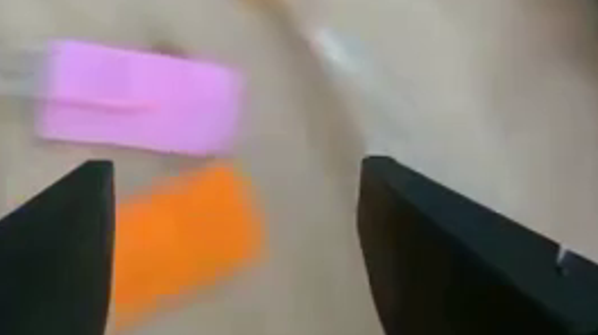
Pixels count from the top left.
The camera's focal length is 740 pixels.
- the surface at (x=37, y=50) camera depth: 22.9 centimetres.
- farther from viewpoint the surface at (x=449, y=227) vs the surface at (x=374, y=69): The surface at (x=374, y=69).
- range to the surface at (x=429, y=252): 8.8 centimetres.
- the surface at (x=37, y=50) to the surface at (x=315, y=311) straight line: 12.3 centimetres.
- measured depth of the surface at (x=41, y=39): 23.0 centimetres.
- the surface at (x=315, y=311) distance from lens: 24.6 centimetres.
